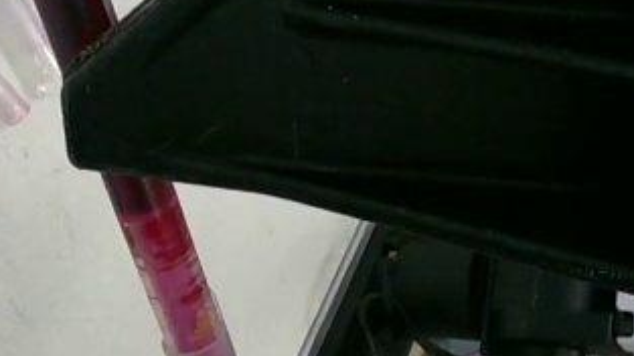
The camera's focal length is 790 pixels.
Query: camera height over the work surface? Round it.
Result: It's 10 in up.
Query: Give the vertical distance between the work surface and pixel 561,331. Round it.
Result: It's 5 in up.
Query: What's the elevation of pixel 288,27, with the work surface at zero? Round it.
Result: It's 8 in up.
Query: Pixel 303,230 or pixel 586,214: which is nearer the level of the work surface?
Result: It's pixel 303,230.
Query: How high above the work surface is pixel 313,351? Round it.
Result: Its height is 0 in.
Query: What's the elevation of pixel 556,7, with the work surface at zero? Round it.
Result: It's 9 in up.
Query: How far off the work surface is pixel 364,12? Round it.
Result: Its height is 8 in.
